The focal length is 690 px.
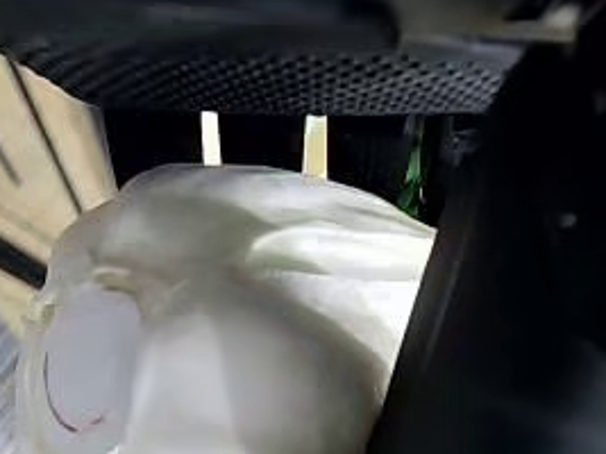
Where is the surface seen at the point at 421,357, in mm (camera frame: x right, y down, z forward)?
(11, 13, 65)

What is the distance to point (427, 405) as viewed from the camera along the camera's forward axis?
0.064 meters

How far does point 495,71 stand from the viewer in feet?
0.242

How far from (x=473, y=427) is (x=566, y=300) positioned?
0.59 inches

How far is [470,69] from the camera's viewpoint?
74 mm

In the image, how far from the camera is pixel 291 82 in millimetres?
82

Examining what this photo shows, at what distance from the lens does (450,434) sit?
61 mm

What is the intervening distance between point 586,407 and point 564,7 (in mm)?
31

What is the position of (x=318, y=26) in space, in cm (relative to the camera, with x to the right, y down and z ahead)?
(0.1, -1.7, 6.1)

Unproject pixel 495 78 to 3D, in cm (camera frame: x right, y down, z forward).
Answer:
(2.1, -1.5, 7.5)

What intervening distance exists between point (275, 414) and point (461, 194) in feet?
0.110

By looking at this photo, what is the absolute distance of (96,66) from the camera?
8.3 centimetres

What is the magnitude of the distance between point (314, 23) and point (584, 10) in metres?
0.021

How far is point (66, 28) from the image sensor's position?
0.066m

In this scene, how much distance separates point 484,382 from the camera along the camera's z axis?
57 millimetres

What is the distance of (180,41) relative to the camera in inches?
2.74
